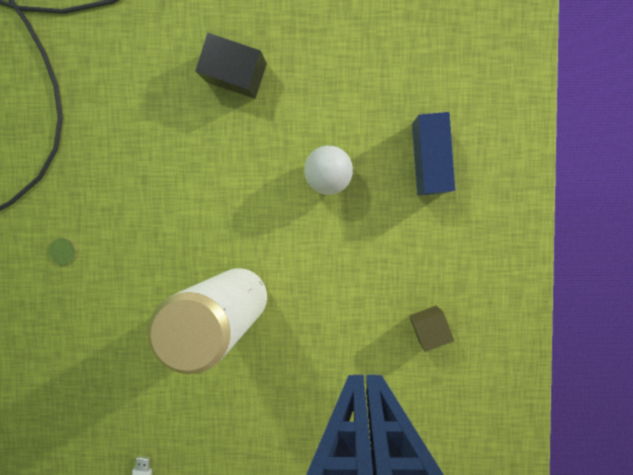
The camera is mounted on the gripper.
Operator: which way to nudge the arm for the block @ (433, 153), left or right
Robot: right
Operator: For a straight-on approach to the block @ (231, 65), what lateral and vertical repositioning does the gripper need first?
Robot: 3.9 inches left and 3.9 inches up
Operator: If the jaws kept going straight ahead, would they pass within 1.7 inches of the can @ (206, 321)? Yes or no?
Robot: no
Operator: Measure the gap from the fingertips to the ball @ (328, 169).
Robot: 10.0 inches
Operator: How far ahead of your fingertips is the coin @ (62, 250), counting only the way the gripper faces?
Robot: 10.8 inches
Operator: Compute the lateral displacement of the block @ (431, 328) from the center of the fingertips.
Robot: 2.9 inches right
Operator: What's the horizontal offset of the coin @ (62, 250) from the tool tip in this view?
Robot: 10.6 inches left
